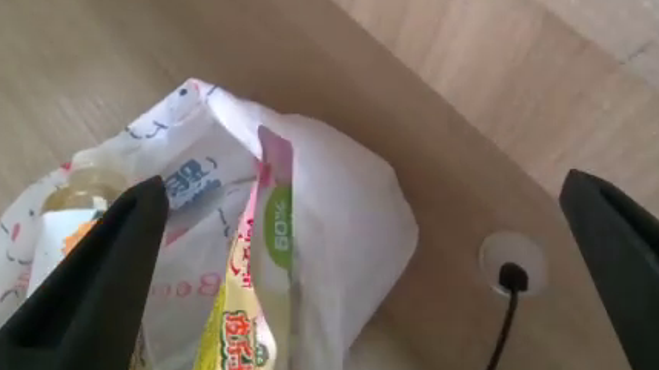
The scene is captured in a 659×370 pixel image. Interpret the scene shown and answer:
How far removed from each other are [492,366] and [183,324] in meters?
0.220

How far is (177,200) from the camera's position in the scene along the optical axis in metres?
0.368

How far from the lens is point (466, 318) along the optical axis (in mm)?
375

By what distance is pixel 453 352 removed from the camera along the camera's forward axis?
14.15 inches

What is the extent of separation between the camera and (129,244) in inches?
3.85

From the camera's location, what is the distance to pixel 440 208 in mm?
426

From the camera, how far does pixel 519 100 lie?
42.4cm

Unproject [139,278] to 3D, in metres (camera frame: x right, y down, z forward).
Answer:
(-0.040, 0.020, 0.103)

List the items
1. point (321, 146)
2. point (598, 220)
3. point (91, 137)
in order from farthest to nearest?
1. point (91, 137)
2. point (321, 146)
3. point (598, 220)

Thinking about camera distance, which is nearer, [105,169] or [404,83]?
[105,169]

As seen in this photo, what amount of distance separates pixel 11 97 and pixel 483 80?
40.1 centimetres

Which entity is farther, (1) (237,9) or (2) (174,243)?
(1) (237,9)

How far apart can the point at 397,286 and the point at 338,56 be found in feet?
0.784

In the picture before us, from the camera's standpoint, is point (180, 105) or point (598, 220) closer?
point (598, 220)

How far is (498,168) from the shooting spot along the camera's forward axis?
457mm

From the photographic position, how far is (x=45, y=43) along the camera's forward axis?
0.453 m

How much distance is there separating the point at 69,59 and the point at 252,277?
359mm

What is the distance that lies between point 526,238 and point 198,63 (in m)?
0.330

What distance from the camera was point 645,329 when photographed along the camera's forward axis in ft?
0.293

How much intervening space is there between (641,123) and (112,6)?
0.468 metres

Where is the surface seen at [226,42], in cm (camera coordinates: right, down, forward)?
(-9.9, -13.6, 48.6)

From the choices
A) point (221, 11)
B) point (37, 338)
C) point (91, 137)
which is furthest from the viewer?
point (221, 11)

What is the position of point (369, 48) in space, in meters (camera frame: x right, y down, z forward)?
(0.039, -0.136, 0.508)
